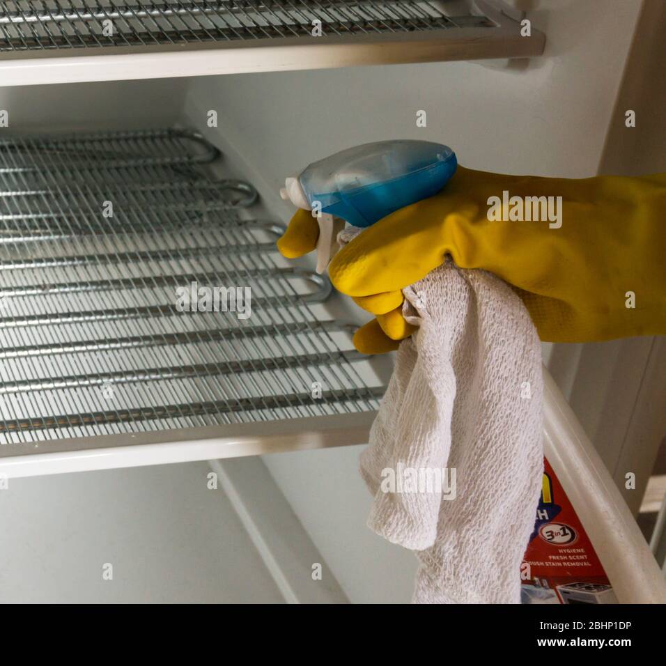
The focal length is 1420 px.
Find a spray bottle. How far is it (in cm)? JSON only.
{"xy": [366, 187], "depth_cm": 89.9}
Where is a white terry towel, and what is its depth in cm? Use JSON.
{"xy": [461, 437], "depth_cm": 92.6}
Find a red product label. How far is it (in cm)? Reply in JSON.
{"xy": [561, 554], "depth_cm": 95.3}
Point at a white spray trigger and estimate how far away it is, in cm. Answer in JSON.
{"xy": [327, 239], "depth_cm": 94.9}
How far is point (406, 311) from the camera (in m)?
0.903
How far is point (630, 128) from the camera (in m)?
0.972
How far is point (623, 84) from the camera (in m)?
0.957
